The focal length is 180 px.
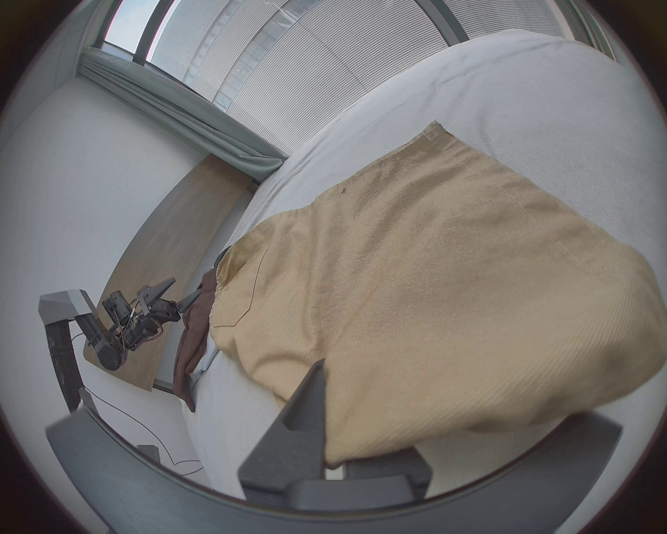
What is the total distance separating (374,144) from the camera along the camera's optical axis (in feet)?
0.856

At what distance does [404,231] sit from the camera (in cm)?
13.9

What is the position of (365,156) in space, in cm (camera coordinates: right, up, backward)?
(5.2, 17.6, -25.6)

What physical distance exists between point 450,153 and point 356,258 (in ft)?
0.481

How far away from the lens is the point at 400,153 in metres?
0.185

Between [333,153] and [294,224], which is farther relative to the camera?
[333,153]

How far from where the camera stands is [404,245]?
0.132m

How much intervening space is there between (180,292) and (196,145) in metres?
1.030

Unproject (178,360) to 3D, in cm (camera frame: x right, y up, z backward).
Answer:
(-44.0, -26.3, -37.7)

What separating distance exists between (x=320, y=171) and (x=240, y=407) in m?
0.456

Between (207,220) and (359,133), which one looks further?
(207,220)

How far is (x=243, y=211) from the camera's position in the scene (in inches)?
44.74

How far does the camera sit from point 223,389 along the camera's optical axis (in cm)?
23.2

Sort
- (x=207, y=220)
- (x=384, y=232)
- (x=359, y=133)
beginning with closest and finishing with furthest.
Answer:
1. (x=384, y=232)
2. (x=359, y=133)
3. (x=207, y=220)

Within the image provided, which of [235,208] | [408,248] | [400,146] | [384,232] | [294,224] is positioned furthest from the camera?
[235,208]

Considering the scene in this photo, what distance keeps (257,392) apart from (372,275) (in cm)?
18.6

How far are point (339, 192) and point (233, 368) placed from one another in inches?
12.12

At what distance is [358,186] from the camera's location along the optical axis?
0.693 ft

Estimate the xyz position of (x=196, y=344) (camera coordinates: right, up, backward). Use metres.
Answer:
(-0.331, -0.186, -0.354)

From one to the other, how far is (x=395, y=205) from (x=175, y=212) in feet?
3.902

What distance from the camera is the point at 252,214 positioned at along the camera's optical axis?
0.734 metres

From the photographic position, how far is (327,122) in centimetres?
94.2

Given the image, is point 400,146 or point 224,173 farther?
point 224,173
